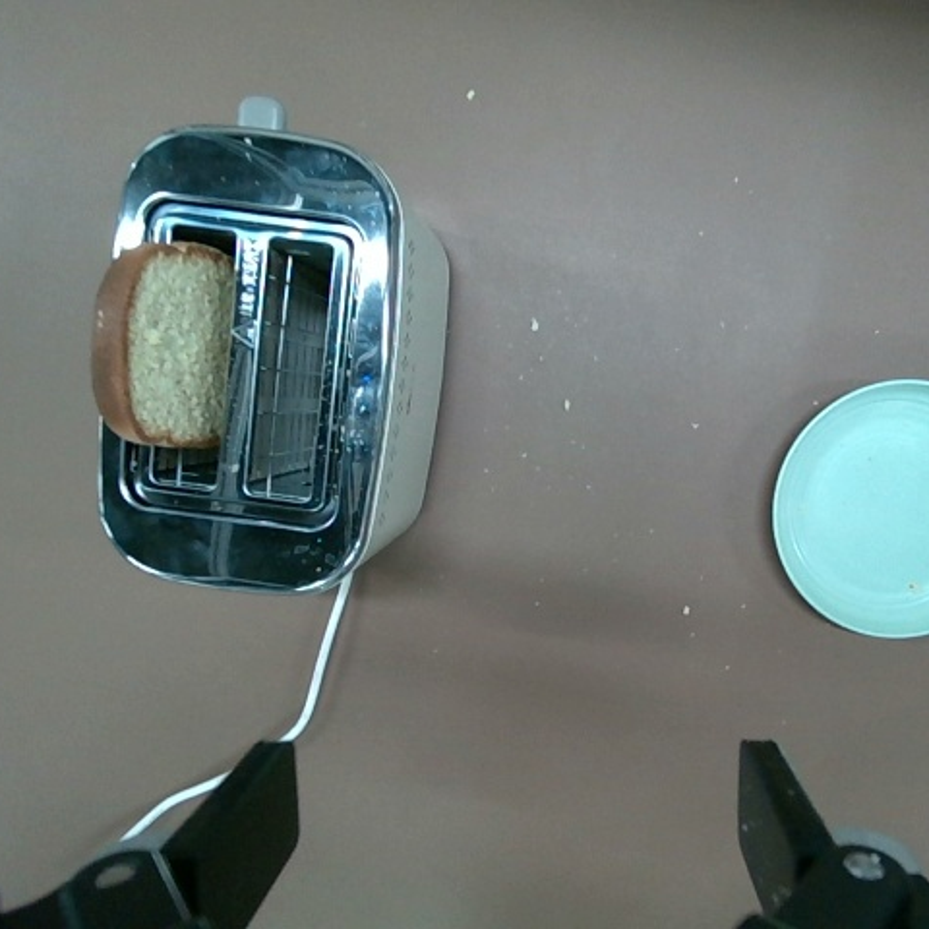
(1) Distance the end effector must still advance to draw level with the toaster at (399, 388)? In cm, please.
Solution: 27.3 cm.
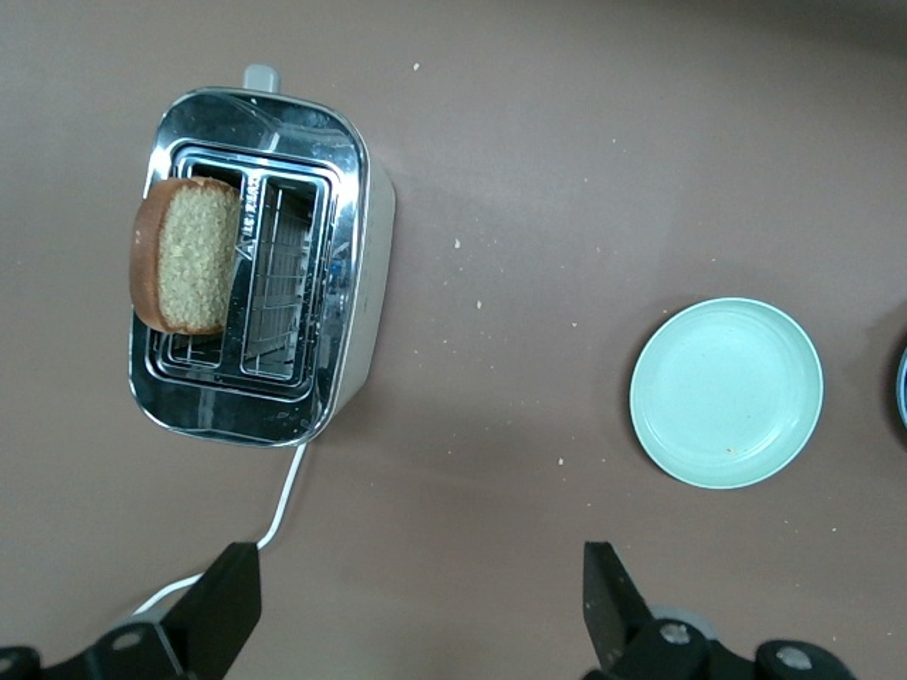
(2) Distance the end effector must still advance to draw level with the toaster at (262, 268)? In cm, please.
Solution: 24.0 cm.
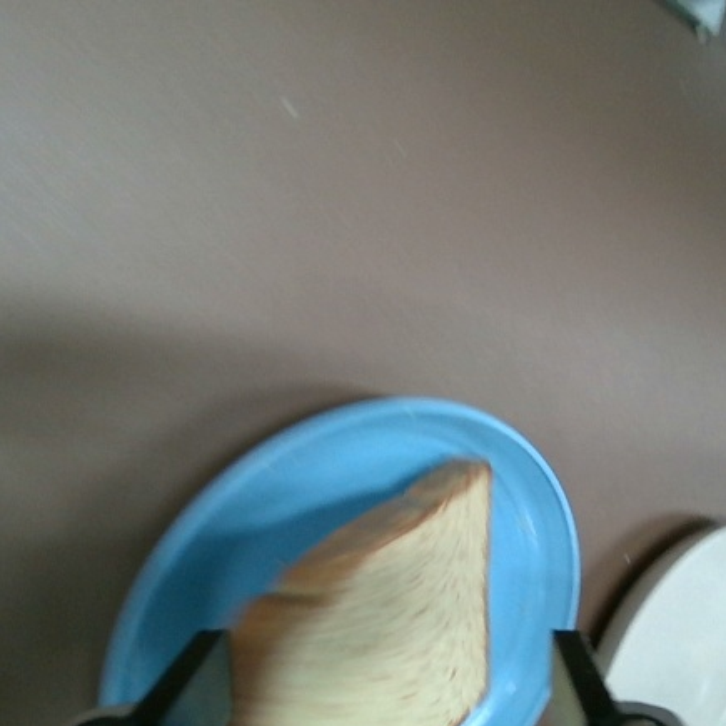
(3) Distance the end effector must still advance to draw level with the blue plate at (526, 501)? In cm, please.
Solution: 12.6 cm.
